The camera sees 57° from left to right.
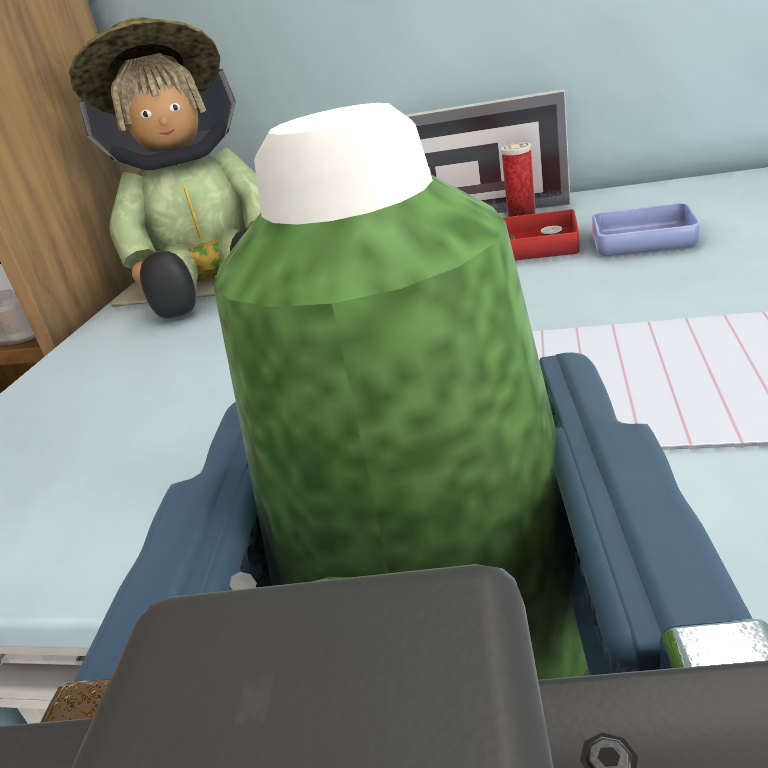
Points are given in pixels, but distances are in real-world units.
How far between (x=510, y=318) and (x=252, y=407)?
0.133 feet

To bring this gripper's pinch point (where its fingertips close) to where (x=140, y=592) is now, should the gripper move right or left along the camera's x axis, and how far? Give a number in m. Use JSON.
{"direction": "left", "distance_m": 0.043}

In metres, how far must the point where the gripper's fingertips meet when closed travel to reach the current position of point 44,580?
0.328

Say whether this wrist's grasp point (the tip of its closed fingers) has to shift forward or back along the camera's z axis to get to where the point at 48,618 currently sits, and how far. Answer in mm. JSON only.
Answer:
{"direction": "forward", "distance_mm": 213}

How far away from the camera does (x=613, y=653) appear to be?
0.085m

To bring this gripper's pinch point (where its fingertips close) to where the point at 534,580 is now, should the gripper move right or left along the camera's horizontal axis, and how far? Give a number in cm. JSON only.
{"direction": "right", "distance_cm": 1.8}

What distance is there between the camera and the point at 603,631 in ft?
0.288

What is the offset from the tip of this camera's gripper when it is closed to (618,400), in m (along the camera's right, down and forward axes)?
(0.142, 0.000, 0.288)

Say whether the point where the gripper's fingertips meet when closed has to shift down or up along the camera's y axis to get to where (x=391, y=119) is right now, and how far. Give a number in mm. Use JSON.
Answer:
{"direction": "up", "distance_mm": 46}

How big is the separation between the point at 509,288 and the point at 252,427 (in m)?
0.044

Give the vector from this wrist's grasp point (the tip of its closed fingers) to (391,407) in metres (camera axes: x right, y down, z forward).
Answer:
(-0.005, -0.007, -0.062)

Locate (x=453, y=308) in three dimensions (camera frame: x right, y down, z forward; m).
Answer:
(0.009, -0.010, 0.094)

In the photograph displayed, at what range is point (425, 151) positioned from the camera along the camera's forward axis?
81.0 cm

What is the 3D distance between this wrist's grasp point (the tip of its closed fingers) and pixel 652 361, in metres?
0.367

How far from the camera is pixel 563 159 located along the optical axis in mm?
790

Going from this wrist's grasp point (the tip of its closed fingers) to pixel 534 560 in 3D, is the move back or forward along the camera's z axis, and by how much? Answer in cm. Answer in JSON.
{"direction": "back", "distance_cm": 4.4}

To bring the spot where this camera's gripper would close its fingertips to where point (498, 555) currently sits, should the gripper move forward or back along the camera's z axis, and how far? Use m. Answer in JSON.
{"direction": "back", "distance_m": 0.049}

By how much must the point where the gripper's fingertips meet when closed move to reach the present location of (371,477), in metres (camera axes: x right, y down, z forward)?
(-0.008, 0.003, -0.058)

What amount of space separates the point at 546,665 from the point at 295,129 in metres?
0.095

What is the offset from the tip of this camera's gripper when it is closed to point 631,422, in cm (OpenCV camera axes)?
(14.3, 1.3, 26.5)
